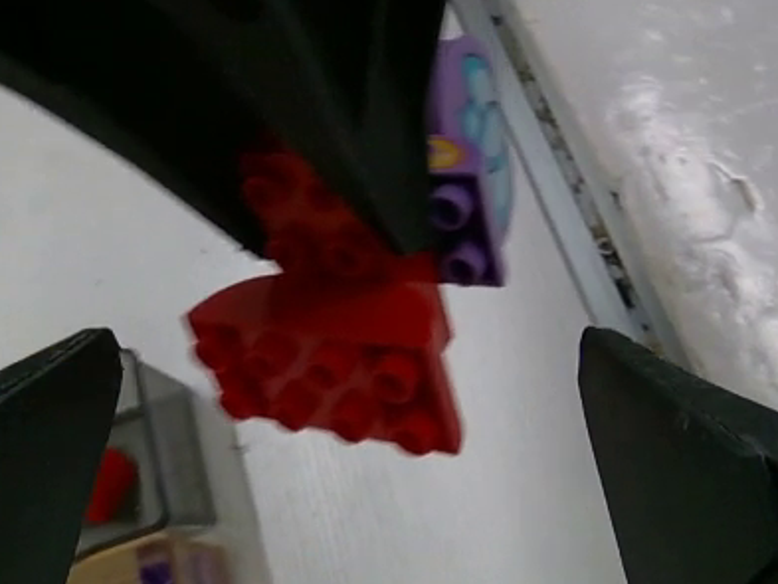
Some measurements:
fingertip-to-purple lego at [470, 163] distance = 0.05 m
